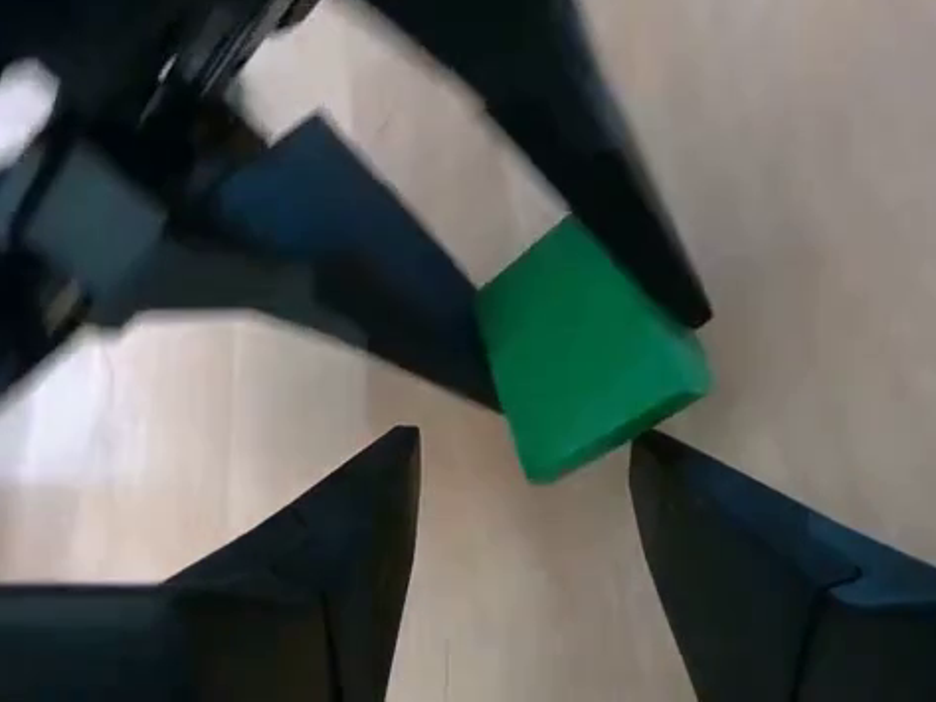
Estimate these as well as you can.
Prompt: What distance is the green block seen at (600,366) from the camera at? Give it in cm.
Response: 9.6cm

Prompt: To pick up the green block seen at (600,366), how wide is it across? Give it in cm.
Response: 2.8cm

